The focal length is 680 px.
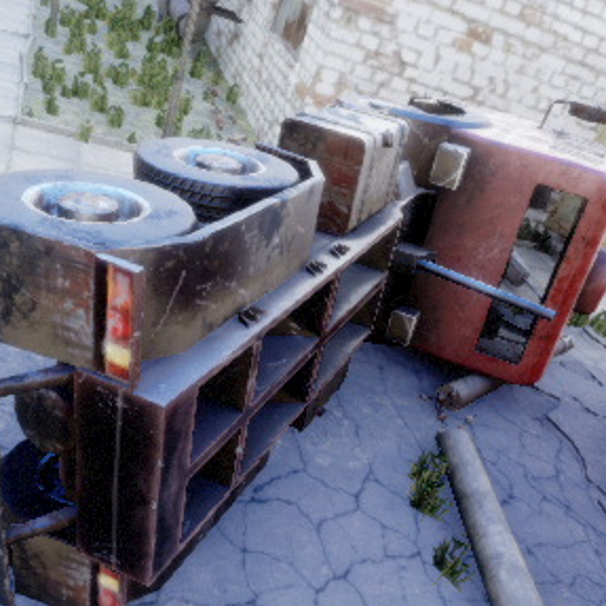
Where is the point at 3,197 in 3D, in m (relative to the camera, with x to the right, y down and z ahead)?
(-1.68, -0.56, 3.92)

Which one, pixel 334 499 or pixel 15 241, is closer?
pixel 15 241

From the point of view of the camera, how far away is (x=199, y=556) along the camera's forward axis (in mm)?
5417

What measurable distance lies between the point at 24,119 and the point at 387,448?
825 centimetres

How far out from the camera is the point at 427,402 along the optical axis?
28.7 feet

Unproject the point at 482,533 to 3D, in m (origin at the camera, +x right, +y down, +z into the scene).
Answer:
(1.78, 2.29, 6.41)

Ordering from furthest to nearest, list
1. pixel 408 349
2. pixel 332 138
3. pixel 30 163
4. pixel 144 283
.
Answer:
pixel 30 163 > pixel 408 349 > pixel 332 138 > pixel 144 283

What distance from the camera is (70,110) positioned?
13.0m

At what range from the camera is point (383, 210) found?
7474 mm

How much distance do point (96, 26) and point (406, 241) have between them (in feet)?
41.4

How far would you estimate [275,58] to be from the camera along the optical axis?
50.0 feet

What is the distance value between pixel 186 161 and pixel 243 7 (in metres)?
13.9

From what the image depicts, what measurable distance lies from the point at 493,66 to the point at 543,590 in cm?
1042

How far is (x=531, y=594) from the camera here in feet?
19.0

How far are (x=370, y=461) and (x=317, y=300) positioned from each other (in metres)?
2.41

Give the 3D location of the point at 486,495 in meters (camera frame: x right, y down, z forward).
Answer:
(1.92, 2.02, 6.83)

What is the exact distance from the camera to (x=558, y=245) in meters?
15.9

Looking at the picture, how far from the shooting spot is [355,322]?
26.1 feet

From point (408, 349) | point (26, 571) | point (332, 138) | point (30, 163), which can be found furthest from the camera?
point (30, 163)

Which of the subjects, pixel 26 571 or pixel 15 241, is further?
pixel 26 571

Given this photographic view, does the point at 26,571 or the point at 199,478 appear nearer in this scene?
the point at 26,571

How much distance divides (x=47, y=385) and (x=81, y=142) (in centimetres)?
910

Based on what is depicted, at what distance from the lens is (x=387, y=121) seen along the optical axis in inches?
275
